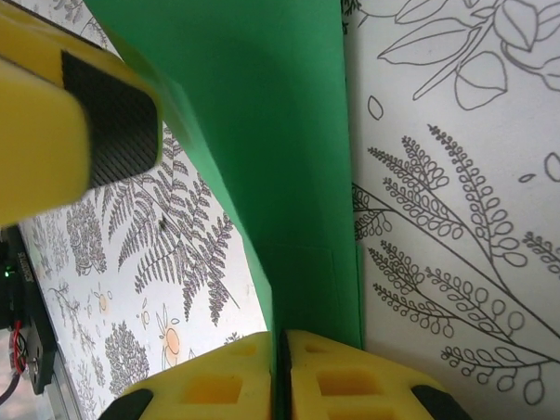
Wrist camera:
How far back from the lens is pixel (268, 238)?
The camera is 9.4 centimeters from pixel (268, 238).
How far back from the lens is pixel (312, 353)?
The camera is 7.6 centimeters from pixel (312, 353).
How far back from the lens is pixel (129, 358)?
The camera is 18.3 centimeters from pixel (129, 358).
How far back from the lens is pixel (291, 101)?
The camera is 8.7 centimeters from pixel (291, 101).
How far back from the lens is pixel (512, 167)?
The camera is 6.1 centimeters from pixel (512, 167).
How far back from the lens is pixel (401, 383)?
The camera is 6.4 centimeters from pixel (401, 383).
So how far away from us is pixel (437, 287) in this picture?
Somewhere near 7.1 centimeters.
